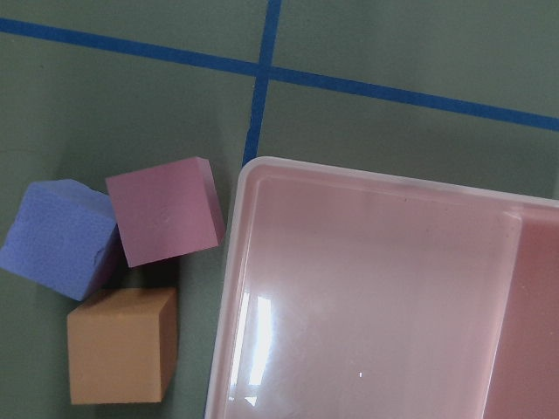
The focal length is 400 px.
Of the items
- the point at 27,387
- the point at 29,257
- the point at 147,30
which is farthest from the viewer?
the point at 27,387

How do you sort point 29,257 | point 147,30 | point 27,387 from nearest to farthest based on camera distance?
point 29,257
point 147,30
point 27,387

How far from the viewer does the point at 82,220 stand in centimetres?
25.9

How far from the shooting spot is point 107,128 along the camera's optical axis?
31.0cm

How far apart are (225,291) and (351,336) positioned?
0.501 feet

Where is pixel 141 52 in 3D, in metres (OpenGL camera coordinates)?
(-0.105, 0.118, -0.305)

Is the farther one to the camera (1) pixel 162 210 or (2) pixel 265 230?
(2) pixel 265 230

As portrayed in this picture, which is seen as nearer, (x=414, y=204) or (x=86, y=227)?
(x=86, y=227)

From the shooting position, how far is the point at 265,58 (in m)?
0.310

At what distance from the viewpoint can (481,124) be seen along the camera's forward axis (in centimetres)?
32.4

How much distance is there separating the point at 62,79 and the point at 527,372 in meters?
0.425

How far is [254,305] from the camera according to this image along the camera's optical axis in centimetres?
32.9

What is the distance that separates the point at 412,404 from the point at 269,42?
1.056 feet

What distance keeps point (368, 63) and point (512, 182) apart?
0.505 ft

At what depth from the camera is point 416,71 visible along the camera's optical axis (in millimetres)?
317

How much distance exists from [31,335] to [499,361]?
0.388 m

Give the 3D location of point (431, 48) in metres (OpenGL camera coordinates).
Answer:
(0.120, 0.126, -0.316)

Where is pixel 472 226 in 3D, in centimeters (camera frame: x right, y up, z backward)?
(15.9, -1.5, -33.2)

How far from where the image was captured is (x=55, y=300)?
1.056 ft

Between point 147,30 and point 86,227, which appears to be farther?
point 147,30

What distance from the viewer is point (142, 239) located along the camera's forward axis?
0.262 meters

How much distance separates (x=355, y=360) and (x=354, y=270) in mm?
78

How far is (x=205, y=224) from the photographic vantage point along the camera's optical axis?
0.264m
